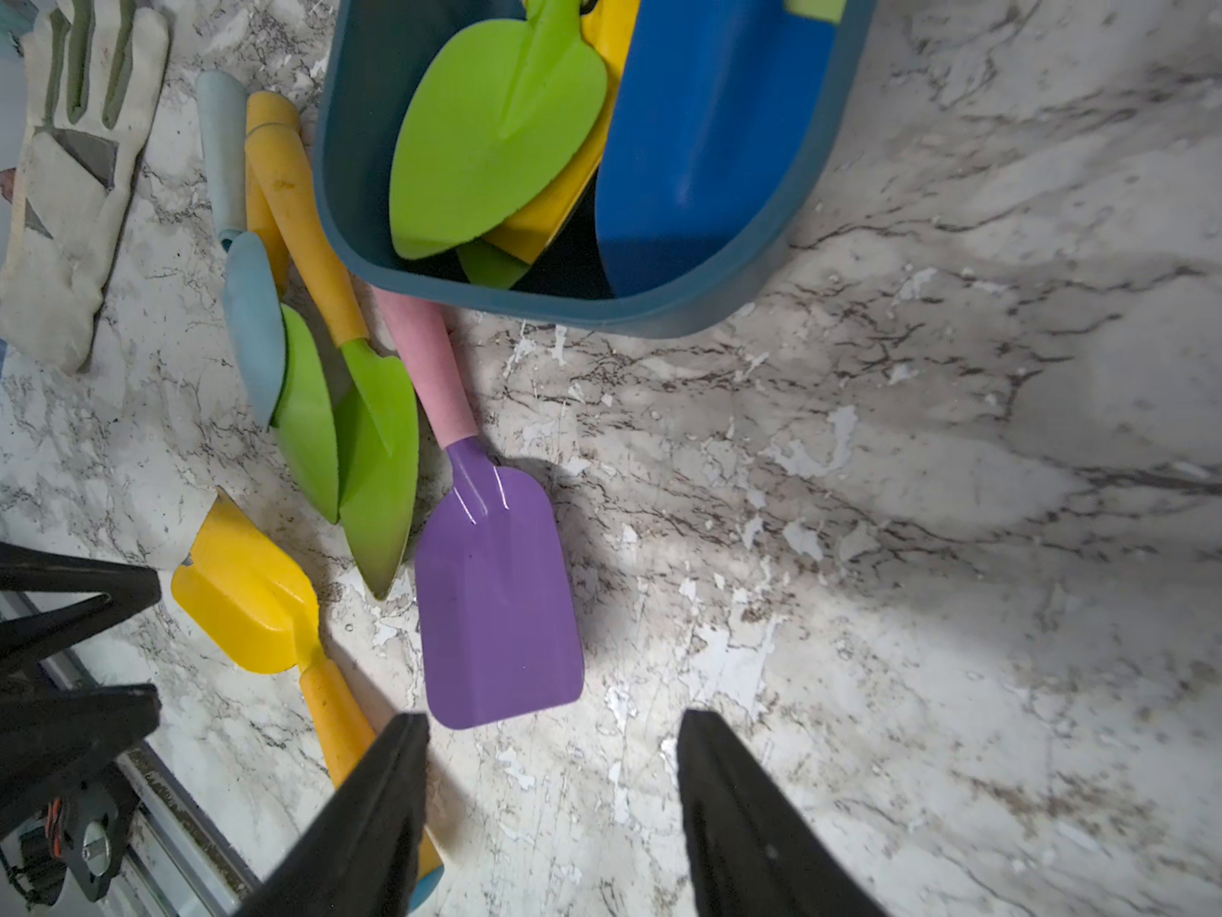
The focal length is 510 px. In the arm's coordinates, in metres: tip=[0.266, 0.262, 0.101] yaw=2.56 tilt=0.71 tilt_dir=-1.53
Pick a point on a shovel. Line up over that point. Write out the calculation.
Shovel: pixel (238, 584)
Spot straight below the gripper: (665, 635)
Error right in the picture ≈ -0.224 m
Error up in the picture ≈ 0.002 m
Picture right, in the arm's axes = (cos(yaw), sin(yaw)) = (cos(2.56), sin(2.56)) = (-0.836, 0.549)
Picture up, in the arm's axes = (-sin(yaw), cos(yaw)) = (-0.549, -0.836)
Move = error right × picture right + error up × picture up = -0.224 × (-0.836, 0.549) + 0.002 × (-0.549, -0.836) = (0.186, -0.125) m
Goal = tip + move = (0.266, 0.262) + (0.186, -0.125) = (0.452, 0.137) m
Length of the move = √(0.186² + (-0.125)²) = 0.224 m
Lined up to begin with (within 0.02 m)? 0.224 ≥ 0.02, so no
